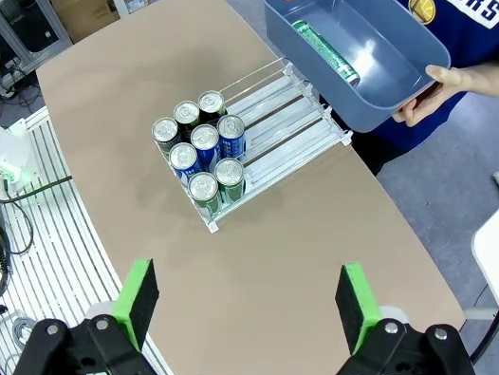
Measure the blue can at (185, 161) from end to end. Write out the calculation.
True span ≈ 6.2 cm
Edges: (176, 144), (193, 174)
Apparent span = √((193 − 176)² + (174 − 144)²) = 34 px
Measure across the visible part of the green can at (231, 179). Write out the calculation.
True span ≈ 4.5 cm
Edges: (218, 183), (243, 176)
Apparent span = √((243 − 218)² + (183 − 176)²) = 26 px
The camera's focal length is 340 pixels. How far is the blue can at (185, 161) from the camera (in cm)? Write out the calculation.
Depth = focal length × true span / apparent span = 340 × 6.2 / 34 = 62.0 cm
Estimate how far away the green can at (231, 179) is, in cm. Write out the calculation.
Depth = focal length × true span / apparent span = 340 × 4.5 / 26 = 58.8 cm
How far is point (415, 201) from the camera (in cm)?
165.0
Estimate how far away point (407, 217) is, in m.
1.623
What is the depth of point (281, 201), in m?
0.721
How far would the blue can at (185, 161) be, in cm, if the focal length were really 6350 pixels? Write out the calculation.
Depth = focal length × true span / apparent span = 6350 × 6.2 / 34 = 1157.9 cm
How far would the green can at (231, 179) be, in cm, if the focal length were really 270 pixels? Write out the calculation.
Depth = focal length × true span / apparent span = 270 × 4.5 / 26 = 46.7 cm
